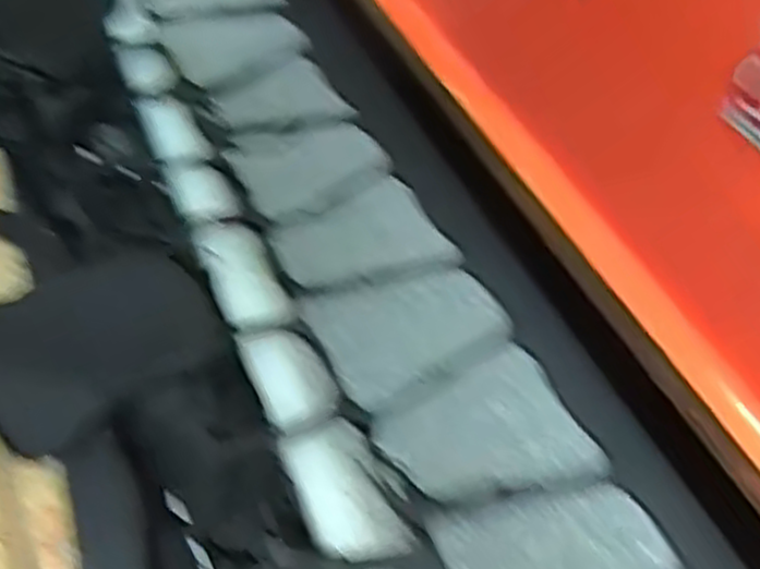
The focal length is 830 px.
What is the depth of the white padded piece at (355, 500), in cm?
51.7
